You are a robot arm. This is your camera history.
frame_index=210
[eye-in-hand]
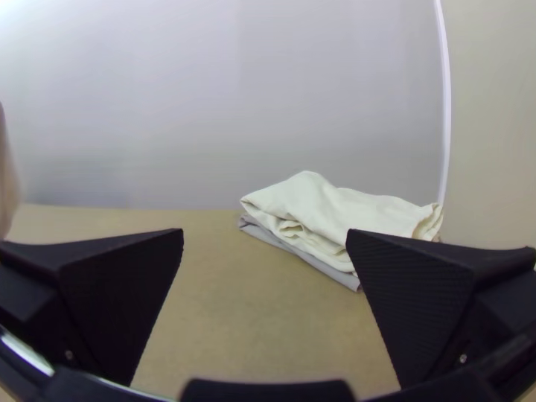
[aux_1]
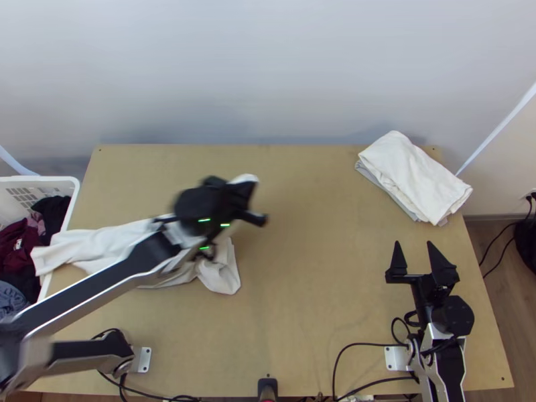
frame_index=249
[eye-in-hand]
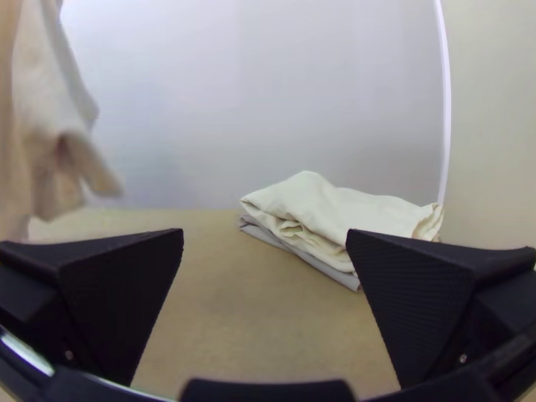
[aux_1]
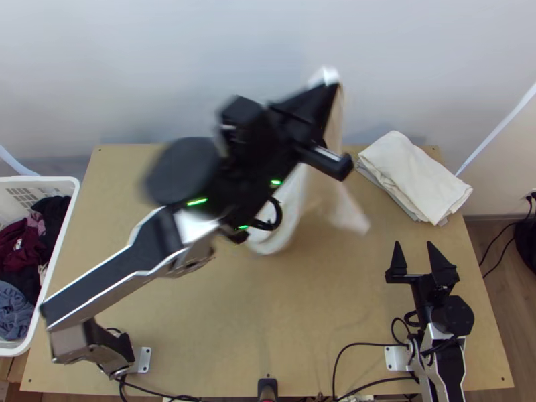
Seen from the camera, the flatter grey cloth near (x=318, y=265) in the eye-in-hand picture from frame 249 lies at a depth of 33.3 cm.
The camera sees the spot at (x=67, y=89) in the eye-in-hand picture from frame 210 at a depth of 55.2 cm.
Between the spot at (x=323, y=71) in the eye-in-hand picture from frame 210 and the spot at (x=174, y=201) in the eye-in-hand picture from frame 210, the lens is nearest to the spot at (x=323, y=71) in the eye-in-hand picture from frame 210.
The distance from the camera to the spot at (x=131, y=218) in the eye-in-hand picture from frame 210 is 52.2 cm.
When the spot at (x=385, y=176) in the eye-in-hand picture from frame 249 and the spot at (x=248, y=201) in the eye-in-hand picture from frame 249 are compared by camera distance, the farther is the spot at (x=385, y=176) in the eye-in-hand picture from frame 249.
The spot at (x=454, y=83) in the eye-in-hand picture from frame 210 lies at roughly 53.4 cm from the camera.
